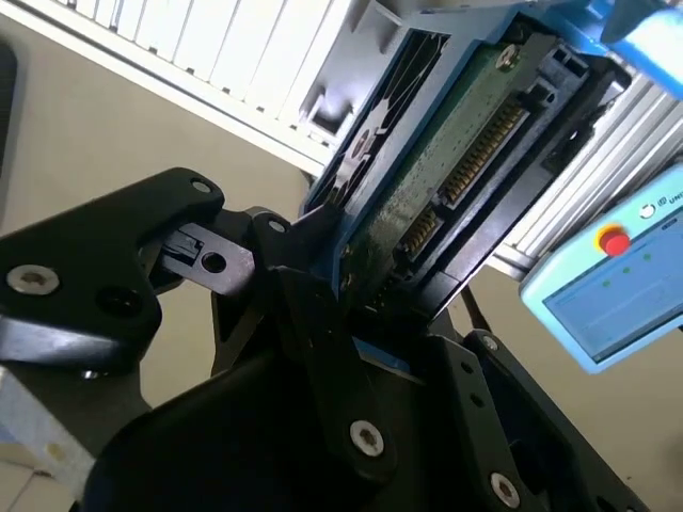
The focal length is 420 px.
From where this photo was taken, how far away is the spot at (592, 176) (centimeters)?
The depth is 49.4 cm.
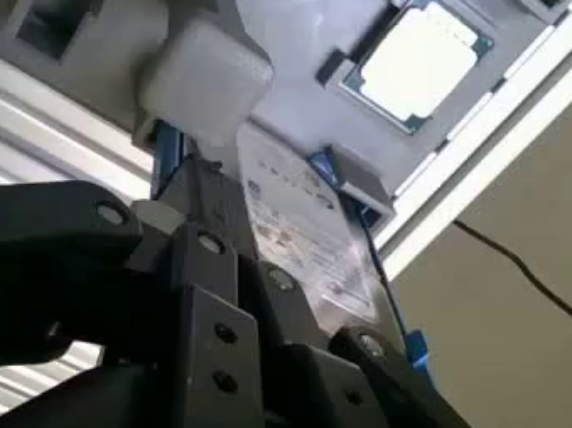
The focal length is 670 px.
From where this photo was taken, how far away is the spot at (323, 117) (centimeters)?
The depth is 33.8 cm.
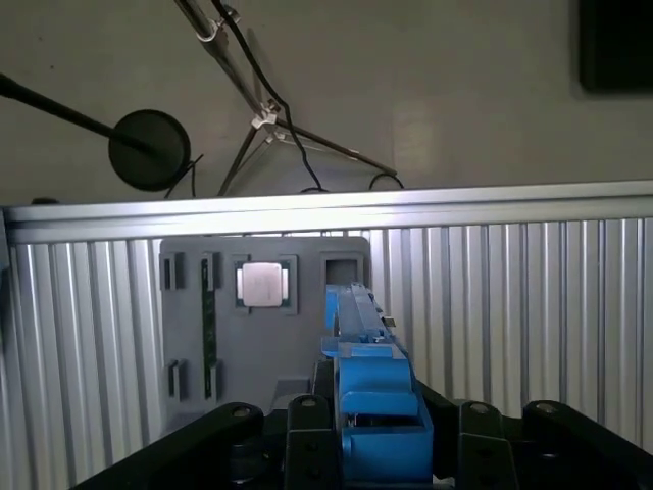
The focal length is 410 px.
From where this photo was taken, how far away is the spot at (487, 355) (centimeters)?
The depth is 41.4 cm.
